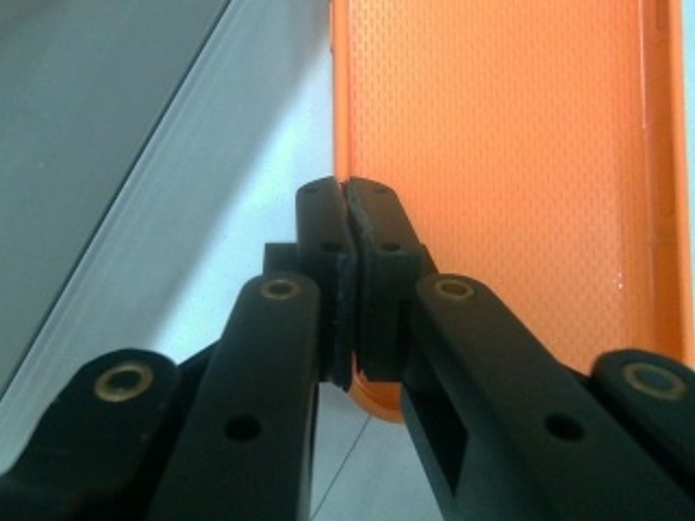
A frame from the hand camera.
| the point at (444, 72) z-depth (metres) | 0.108 |
| sensor-to-point at (237, 463) distance (metres) | 0.046 |
| real distance the orange phone case at (509, 163) to the point at (118, 324) (metres) | 0.100 |
| the point at (135, 250) to the point at (459, 79) straight line (metres) | 0.087 |
| the point at (237, 463) / the point at (509, 298) distance (metres) | 0.077 |
